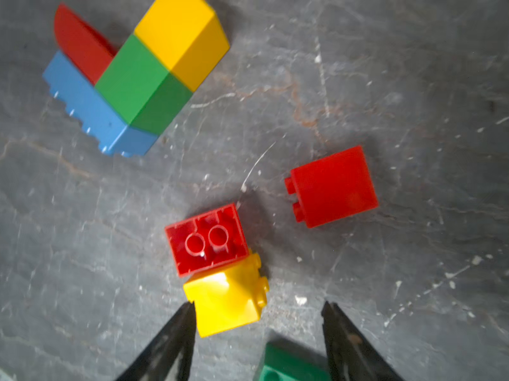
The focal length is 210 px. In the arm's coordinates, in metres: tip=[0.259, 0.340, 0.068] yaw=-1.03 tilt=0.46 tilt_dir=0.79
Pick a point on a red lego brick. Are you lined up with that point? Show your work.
Red lego brick: pixel (331, 184)
Spot straight below the gripper: (273, 266)
Error right in the picture: about 0.033 m
Error up in the picture: about 0.053 m
Picture right, in the arm's axes = (cos(yaw), sin(yaw)) = (cos(-1.03), sin(-1.03)) = (0.515, -0.857)
Picture up, in the arm's axes = (-sin(yaw), cos(yaw)) = (0.857, 0.515)
Move = error right * picture right + error up * picture up = 0.033 * (0.515, -0.857) + 0.053 * (0.857, 0.515) = (0.062, -0.001) m
Goal = tip + move = (0.259, 0.340) + (0.062, -0.001) = (0.321, 0.339) m
Length of the move = sqrt(0.062^2 + (-0.001)^2) = 0.062 m
Lined up (within 0.02 m)? 0.062 >= 0.02, so no
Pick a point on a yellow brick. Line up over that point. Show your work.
Yellow brick: pixel (227, 290)
Spot straight below the gripper: (273, 266)
Error right in the picture: about -0.023 m
Error up in the picture: about -0.004 m
Picture right, in the arm's axes = (cos(yaw), sin(yaw)) = (cos(-1.03), sin(-1.03)) = (0.515, -0.857)
Picture up, in the arm's axes = (-sin(yaw), cos(yaw)) = (0.857, 0.515)
Move = error right * picture right + error up * picture up = -0.023 * (0.515, -0.857) + (-0.004) * (0.857, 0.515) = (-0.015, 0.018) m
Goal = tip + move = (0.259, 0.340) + (-0.015, 0.018) = (0.244, 0.358) m
Length of the move = sqrt((-0.015)^2 + 0.018^2) = 0.023 m
Lined up before moving (within 0.02 m)? 0.023 >= 0.02, so no
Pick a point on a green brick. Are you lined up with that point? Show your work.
Green brick: pixel (141, 89)
Spot straight below the gripper: (273, 266)
Error right in the picture: about -0.074 m
Error up in the picture: about 0.104 m
Picture right, in the arm's axes = (cos(yaw), sin(yaw)) = (cos(-1.03), sin(-1.03)) = (0.515, -0.857)
Picture up, in the arm's axes = (-sin(yaw), cos(yaw)) = (0.857, 0.515)
Move = error right * picture right + error up * picture up = -0.074 * (0.515, -0.857) + 0.104 * (0.857, 0.515) = (0.051, 0.117) m
Goal = tip + move = (0.259, 0.340) + (0.051, 0.117) = (0.310, 0.457) m
Length of the move = sqrt(0.051^2 + 0.117^2) = 0.128 m
Lined up (within 0.02 m)? 0.128 >= 0.02, so no
